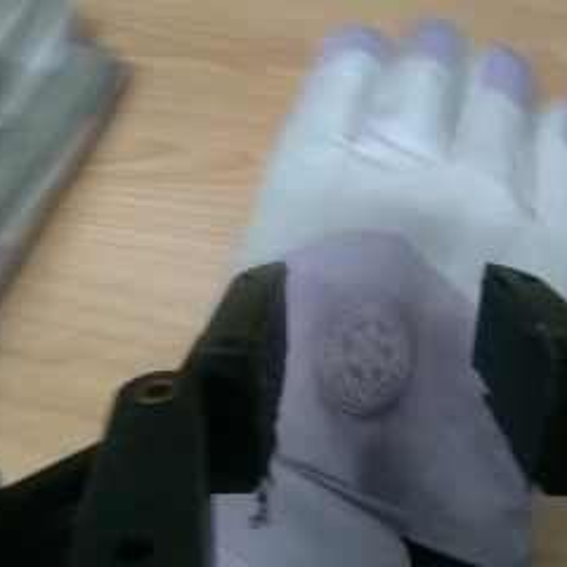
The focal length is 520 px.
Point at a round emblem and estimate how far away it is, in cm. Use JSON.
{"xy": [367, 353], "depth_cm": 11.5}
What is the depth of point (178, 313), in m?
0.182
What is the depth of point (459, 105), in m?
0.167
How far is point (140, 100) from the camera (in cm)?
22.8
